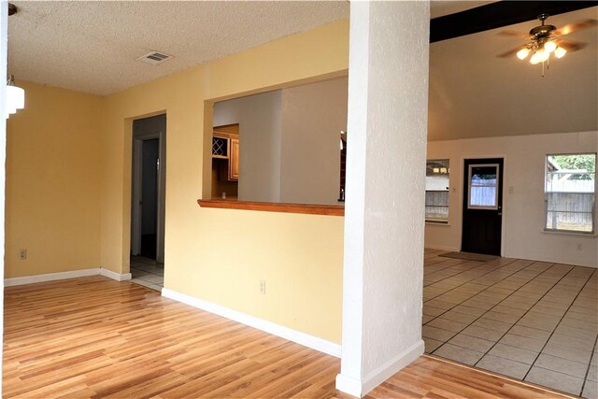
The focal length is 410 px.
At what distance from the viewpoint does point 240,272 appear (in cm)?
372

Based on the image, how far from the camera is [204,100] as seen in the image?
13.4ft

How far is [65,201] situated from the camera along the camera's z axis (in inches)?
212

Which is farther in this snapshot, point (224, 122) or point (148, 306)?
point (224, 122)

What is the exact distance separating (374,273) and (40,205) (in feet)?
15.2

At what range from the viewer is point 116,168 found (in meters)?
5.42

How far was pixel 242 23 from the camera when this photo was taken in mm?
3107

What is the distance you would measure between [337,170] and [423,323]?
2852 mm

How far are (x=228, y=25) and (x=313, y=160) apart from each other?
2.58 meters

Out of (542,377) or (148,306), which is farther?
(148,306)

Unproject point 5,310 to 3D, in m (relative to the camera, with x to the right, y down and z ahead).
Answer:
(-2.82, 1.07, 3.89)

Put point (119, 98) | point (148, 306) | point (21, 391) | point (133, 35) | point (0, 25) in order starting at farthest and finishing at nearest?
point (119, 98) > point (148, 306) > point (133, 35) > point (21, 391) > point (0, 25)

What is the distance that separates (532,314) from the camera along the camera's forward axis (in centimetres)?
409

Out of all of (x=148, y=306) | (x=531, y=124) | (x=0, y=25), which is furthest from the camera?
(x=531, y=124)

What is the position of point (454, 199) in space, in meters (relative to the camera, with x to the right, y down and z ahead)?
(3.28, 0.00, 8.55)

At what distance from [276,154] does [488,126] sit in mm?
4766

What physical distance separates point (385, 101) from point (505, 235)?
21.5ft

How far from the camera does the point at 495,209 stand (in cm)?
805

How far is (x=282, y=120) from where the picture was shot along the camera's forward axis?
16.3 ft

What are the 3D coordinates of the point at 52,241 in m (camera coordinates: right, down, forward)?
(-3.20, 0.55, 5.27)

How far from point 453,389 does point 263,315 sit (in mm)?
1642

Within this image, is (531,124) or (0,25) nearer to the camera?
(0,25)

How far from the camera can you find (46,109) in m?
5.12
